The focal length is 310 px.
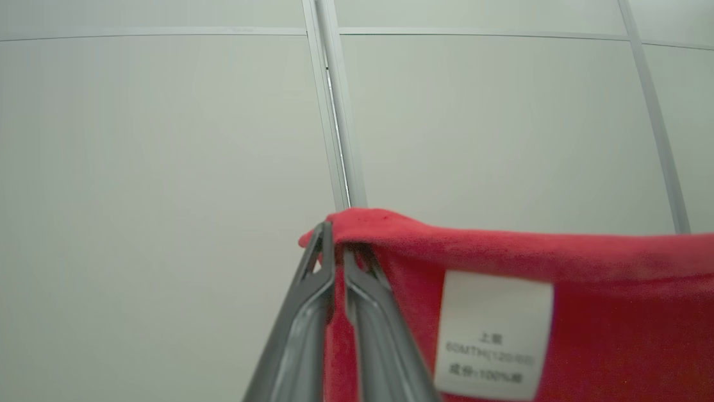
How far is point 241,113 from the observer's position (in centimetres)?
66.2

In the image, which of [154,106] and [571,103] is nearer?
[154,106]

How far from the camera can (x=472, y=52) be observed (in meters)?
0.848

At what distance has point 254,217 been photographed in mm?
633

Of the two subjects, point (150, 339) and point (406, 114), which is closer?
point (150, 339)

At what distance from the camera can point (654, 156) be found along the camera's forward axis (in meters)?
1.000

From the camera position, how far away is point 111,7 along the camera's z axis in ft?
2.027

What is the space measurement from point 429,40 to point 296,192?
52.8 centimetres

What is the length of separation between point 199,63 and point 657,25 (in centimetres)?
144.0

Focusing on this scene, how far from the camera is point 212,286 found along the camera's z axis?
23.06 inches

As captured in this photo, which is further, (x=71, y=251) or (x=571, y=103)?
(x=571, y=103)

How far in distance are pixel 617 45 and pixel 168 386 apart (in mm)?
1545

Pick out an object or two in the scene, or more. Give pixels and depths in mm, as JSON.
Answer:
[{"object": "wall", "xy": [126, 156], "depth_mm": 579}]

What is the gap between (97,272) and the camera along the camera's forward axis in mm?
530

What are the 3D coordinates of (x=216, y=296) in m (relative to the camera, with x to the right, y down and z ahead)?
(-0.270, 0.184, 0.585)

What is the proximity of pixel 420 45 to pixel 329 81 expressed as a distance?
264 millimetres

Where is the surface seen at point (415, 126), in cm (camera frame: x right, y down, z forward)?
(14.0, -17.9, 76.7)

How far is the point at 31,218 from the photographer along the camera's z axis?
20.08 inches
